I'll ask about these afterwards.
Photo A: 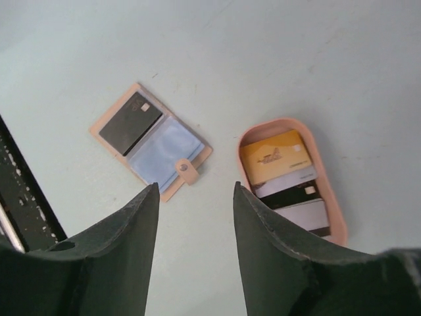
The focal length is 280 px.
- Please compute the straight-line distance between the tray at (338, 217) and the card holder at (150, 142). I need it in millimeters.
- The segment joining the tray at (338, 217) and the card holder at (150, 142) has a length of 271 millimetres.
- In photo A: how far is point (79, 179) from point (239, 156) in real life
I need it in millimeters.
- The segment joining point (239, 156) and point (79, 179) has a length of 237 millimetres.
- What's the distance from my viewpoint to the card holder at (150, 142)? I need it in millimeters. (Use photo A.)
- The distance from the camera to the card holder at (150, 142) is 410 millimetres.
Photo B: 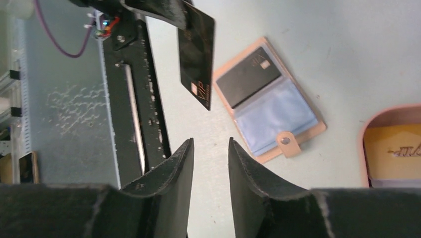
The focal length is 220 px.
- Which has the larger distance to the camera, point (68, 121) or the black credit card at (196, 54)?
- Comparing how far point (68, 121) and the black credit card at (196, 54) are from the camera, the farther is point (68, 121).
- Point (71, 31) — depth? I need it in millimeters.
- The image puts point (71, 31) at a depth of 564 millimetres.
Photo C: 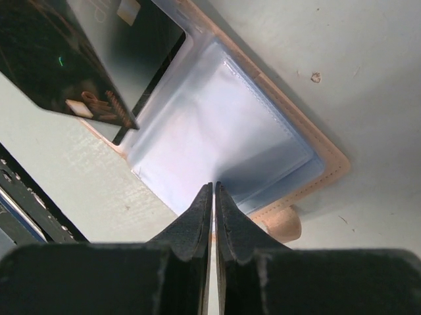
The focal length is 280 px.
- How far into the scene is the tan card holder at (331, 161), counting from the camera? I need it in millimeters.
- From the lens, the tan card holder at (331, 161) is about 125 millimetres away.
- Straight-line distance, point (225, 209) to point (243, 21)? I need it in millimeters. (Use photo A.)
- The segment joining point (225, 209) and point (243, 21) has a length of 291 millimetres.
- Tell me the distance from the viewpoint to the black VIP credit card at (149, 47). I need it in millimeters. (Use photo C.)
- The distance from the camera to the black VIP credit card at (149, 47) is 126 millimetres.
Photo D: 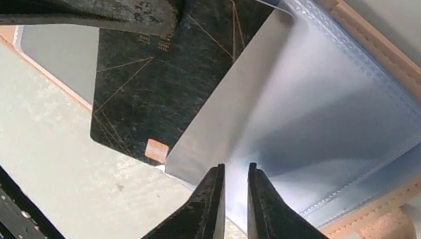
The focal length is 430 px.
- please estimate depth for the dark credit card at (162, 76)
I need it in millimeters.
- From the viewpoint of this photo, the dark credit card at (162, 76) is 141 millimetres away.
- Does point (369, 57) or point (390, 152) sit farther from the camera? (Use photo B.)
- Ranking point (369, 57) and point (390, 152) by depth, the farther comes out as point (369, 57).
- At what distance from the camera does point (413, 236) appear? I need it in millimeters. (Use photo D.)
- The estimated depth of point (413, 236) from the camera is 138 millimetres.
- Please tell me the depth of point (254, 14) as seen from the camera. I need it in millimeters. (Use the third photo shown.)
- The distance from the camera to point (254, 14) is 110 millimetres.
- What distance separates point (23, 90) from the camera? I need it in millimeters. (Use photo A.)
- The distance between the lens and point (23, 90) is 434 millimetres.
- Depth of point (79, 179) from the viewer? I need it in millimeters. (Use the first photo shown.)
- Point (79, 179) is at a depth of 412 millimetres.
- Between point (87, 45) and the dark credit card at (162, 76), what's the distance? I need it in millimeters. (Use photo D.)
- Measured in 3D, the distance from point (87, 45) to the dark credit card at (162, 76) is 40 millimetres.
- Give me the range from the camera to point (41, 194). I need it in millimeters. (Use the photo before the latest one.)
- The distance between the lens and point (41, 194) is 262 millimetres.
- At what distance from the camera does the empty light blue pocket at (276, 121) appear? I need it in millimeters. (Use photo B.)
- The empty light blue pocket at (276, 121) sits 290 millimetres from the camera.
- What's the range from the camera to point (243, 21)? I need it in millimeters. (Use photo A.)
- Point (243, 21) is at a depth of 445 millimetres.
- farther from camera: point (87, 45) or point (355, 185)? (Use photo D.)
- Between point (87, 45) and point (355, 185), the object deeper in the scene is point (87, 45).
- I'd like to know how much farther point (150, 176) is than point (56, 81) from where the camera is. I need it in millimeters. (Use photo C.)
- With point (56, 81) set to zero depth, point (150, 176) sits at 66 millimetres.
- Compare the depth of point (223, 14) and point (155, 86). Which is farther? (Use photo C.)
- Comparing point (223, 14) with point (155, 86), the object at greater depth is point (155, 86).
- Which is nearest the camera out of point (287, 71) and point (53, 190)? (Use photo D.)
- Out of point (287, 71) and point (53, 190), closest to the camera is point (287, 71).
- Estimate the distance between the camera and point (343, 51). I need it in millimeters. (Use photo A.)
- Looking through the camera, point (343, 51) is about 435 millimetres away.
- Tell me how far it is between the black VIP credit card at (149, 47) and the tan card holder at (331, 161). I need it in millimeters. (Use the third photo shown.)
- A straight line from the black VIP credit card at (149, 47) to the tan card holder at (331, 161) would be 96 millimetres long.
